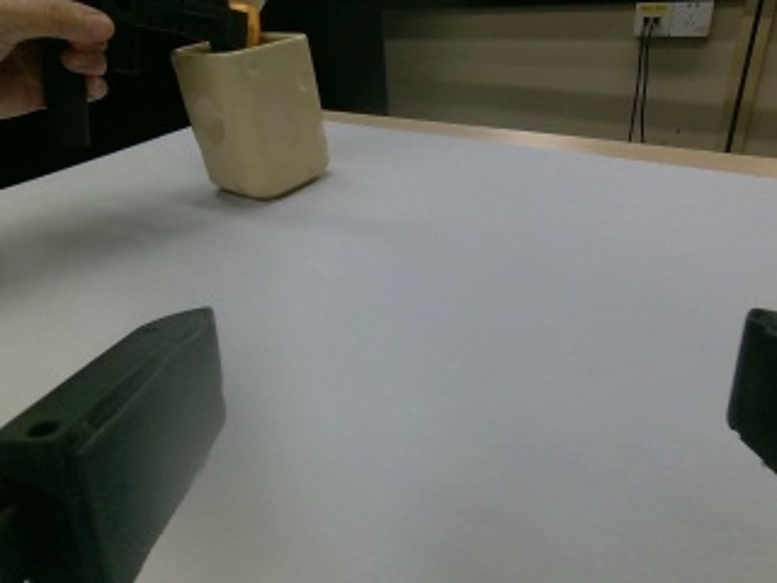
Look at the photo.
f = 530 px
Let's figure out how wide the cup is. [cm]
9.6 centimetres
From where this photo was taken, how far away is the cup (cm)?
36.4 centimetres
